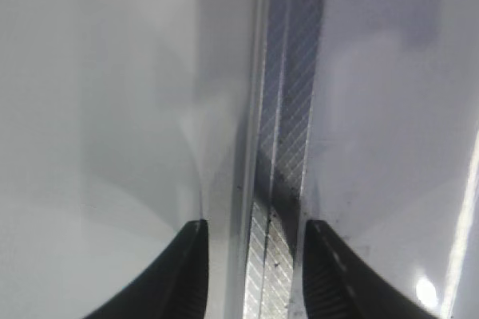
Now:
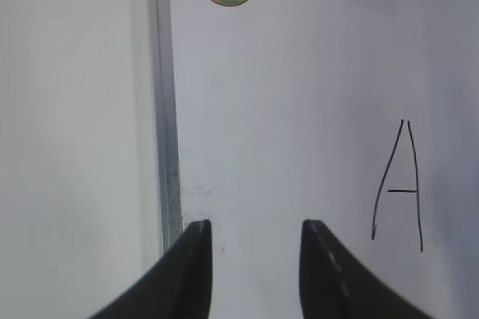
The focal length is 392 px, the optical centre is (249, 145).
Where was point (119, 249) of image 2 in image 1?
hidden
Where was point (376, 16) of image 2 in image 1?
out of view
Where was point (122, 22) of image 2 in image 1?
out of view
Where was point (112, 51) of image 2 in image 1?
out of view
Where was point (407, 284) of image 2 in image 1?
out of view
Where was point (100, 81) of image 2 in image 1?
out of view
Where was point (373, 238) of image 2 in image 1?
out of view
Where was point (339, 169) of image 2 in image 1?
out of view
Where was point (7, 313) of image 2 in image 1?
out of view
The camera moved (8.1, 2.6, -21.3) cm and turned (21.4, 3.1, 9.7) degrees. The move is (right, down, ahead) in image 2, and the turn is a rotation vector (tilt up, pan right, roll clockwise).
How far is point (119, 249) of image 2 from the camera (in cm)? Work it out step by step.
Same point in image 1: hidden, so can't triangulate
Depth by eye ≈ 31.9 cm
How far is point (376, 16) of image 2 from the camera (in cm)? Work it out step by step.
Same point in image 1: out of view, so can't triangulate
Depth by eye ≈ 40.3 cm
